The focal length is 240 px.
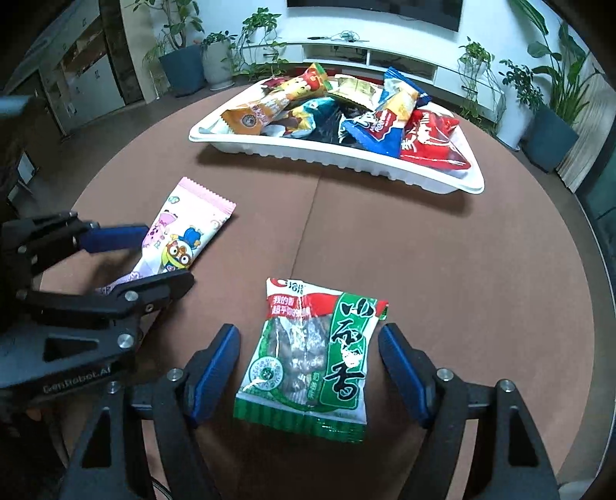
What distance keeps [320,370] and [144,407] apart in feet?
0.24

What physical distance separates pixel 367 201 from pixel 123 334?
0.17 m

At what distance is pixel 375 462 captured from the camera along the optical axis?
0.09 meters

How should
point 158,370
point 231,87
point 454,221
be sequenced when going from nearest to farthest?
point 158,370
point 454,221
point 231,87

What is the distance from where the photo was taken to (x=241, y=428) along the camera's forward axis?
0.10 metres

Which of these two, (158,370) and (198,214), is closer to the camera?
(158,370)

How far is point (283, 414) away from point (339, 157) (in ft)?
0.57

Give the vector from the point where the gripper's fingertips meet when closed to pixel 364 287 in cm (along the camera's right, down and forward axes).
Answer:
(3.1, -2.4, 0.5)

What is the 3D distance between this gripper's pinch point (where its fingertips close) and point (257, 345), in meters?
0.03

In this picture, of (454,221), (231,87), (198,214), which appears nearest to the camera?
(198,214)

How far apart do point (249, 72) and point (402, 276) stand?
6.946 feet

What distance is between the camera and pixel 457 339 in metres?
0.12

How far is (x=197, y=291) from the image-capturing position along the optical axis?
13.4 centimetres

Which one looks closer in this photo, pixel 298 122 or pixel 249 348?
pixel 249 348

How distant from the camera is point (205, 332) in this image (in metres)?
0.12

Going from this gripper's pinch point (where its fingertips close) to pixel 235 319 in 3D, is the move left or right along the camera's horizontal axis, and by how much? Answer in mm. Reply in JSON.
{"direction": "left", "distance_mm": 42}

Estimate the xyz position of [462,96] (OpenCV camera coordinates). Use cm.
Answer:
(108.7, -120.8, 107.3)

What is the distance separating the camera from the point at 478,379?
10.2cm

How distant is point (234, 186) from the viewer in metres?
0.18

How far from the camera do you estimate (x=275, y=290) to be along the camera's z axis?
0.390 feet

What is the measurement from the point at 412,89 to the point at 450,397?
252 millimetres

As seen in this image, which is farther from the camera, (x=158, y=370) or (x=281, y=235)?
(x=281, y=235)

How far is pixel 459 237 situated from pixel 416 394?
13.4 centimetres

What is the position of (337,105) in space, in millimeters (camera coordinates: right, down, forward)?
(28, -163, 198)

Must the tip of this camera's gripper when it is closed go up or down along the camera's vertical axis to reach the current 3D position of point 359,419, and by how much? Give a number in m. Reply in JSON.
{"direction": "down", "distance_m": 0.029}

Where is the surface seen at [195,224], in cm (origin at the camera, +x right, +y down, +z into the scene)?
(-7.3, -2.7, 13.7)

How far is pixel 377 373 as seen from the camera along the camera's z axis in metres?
0.11
